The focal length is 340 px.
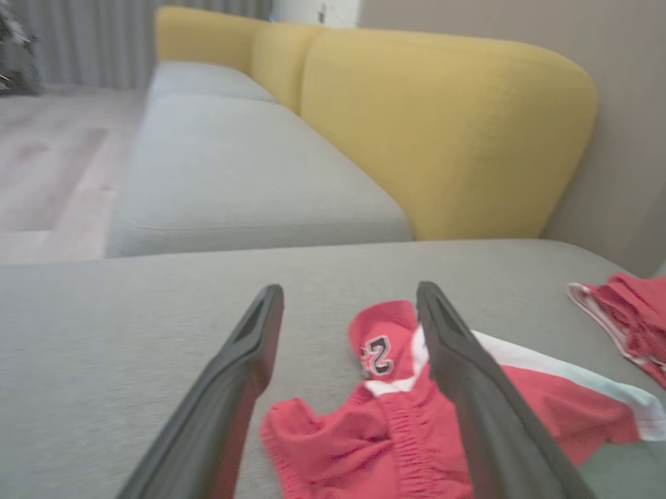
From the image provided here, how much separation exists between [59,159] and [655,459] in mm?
2083

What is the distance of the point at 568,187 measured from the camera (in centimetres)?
75.0

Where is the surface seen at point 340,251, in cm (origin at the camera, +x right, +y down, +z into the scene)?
(1.2, 0.3, 47.1)

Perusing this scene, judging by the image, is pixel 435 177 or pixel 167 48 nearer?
pixel 435 177

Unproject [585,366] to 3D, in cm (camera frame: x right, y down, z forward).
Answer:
(25.9, 12.0, 32.5)

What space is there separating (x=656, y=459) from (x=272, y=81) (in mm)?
2099

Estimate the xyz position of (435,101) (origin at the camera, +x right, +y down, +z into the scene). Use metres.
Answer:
(0.213, -0.308, 0.703)

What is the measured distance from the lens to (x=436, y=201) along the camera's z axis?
710 mm

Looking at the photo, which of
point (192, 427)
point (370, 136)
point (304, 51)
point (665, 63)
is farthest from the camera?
point (304, 51)

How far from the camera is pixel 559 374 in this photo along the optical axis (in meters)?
0.243

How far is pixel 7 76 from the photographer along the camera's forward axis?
238.1 cm

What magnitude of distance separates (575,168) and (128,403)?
34.62 inches

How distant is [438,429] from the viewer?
189 mm

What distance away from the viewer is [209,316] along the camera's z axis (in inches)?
12.53

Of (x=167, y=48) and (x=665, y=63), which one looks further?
(x=167, y=48)

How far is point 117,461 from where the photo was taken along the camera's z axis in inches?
7.95

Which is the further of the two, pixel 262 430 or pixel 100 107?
pixel 100 107

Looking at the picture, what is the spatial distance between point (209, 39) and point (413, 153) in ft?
7.676

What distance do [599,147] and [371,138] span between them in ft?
1.751

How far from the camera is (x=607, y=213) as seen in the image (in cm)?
68.1

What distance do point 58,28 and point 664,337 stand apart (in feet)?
13.218

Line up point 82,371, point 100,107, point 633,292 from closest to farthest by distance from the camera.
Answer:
1. point 82,371
2. point 633,292
3. point 100,107

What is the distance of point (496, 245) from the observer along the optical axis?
0.564 m
